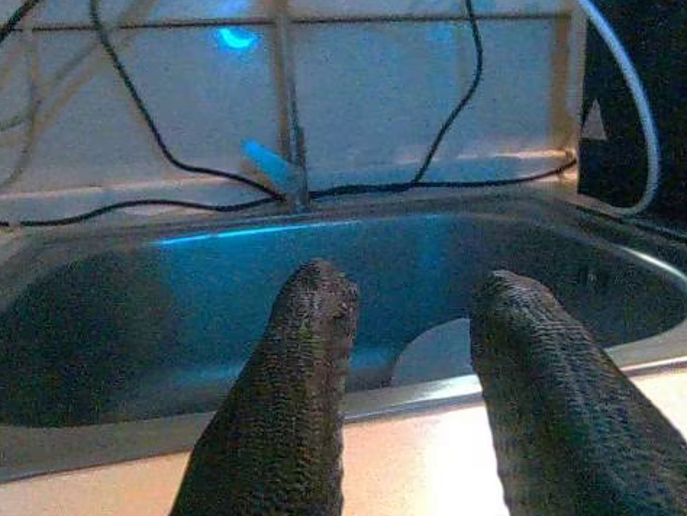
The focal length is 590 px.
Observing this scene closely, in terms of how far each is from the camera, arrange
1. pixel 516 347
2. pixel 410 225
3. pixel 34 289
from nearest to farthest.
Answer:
pixel 516 347, pixel 34 289, pixel 410 225

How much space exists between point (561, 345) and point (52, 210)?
0.612 m

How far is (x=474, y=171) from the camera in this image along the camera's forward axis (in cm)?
66.1

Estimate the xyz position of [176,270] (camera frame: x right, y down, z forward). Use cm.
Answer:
(-15.3, 1.1, 53.8)

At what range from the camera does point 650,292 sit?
0.389 m

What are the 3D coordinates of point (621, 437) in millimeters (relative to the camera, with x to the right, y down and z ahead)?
(30, 19, 61)

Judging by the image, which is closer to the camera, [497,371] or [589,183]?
[497,371]

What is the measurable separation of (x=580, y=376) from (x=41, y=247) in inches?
21.17

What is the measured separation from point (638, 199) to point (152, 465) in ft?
1.533

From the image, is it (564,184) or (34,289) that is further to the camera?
(564,184)

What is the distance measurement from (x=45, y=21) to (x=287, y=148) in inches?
9.70

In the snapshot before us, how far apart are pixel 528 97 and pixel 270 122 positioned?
0.944 ft

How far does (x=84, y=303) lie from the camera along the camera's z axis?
484mm

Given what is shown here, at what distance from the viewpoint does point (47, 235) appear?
0.547 meters

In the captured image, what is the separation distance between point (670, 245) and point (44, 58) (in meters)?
0.557

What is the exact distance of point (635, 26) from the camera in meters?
0.482

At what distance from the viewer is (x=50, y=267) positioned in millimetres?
477

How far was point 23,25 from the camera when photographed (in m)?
0.525

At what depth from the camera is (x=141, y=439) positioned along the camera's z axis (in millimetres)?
207

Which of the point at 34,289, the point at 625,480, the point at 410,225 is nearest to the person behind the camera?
the point at 625,480

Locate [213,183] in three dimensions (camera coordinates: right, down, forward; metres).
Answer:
(-0.135, -0.078, 0.613)

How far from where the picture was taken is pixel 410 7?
58.7 centimetres

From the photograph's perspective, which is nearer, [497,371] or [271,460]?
[271,460]
